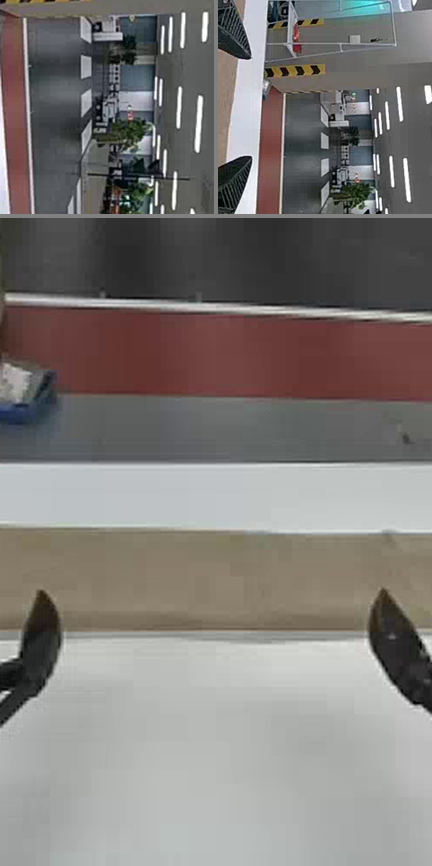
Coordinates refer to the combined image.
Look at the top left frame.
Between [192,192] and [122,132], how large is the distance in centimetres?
318.5

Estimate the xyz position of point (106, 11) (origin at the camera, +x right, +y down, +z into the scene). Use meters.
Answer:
(-0.011, -0.839, 2.505)

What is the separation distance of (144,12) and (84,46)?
458.8cm

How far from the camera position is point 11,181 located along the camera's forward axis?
8.728ft

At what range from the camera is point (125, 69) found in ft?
35.853

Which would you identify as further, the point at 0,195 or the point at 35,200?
the point at 35,200

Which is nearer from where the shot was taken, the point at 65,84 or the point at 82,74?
the point at 65,84

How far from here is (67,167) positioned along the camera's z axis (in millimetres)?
5185

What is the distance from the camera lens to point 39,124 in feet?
11.748

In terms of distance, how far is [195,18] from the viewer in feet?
23.723

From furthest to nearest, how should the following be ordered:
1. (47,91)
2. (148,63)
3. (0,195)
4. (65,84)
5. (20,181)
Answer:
(148,63) → (65,84) → (47,91) → (20,181) → (0,195)

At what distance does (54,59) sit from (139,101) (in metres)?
7.060

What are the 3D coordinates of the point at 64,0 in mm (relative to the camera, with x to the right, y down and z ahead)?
(-304, -755, 2011)

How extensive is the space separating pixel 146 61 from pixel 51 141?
734.7 centimetres

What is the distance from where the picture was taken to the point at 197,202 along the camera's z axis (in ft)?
21.109

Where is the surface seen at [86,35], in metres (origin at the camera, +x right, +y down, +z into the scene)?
(-0.554, -1.894, 7.583)

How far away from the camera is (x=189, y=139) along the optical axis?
24.151 feet

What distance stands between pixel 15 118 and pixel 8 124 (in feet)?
0.566

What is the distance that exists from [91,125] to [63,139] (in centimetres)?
381.2

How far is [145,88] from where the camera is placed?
429.95 inches

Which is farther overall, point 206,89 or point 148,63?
point 148,63

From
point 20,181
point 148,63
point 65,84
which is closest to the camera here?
point 20,181

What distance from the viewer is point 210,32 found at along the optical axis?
5.885 metres
